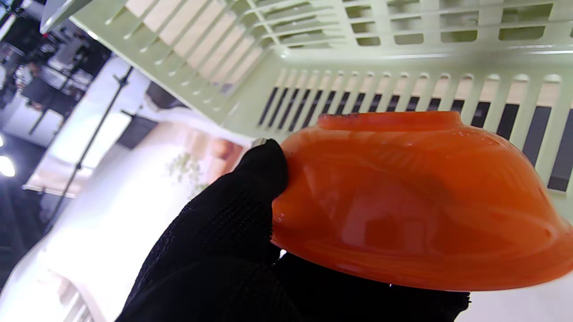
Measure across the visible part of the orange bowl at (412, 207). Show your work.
Physical size ≈ 6.8 cm
Opposite edges: (422, 112), (422, 287)
Size in the image = 287 - 112 = 175 px
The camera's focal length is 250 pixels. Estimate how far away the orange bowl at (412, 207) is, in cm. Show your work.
Distance from the camera = focal length × physical size / size in the image = 250 × 6.8 / 175 = 9.7 cm
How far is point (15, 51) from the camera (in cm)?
275.2
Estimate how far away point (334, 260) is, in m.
0.098
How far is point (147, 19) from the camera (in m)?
0.283
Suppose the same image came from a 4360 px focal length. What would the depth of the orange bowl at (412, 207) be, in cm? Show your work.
Distance from the camera = focal length × physical size / size in the image = 4360 × 6.8 / 175 = 169.4 cm
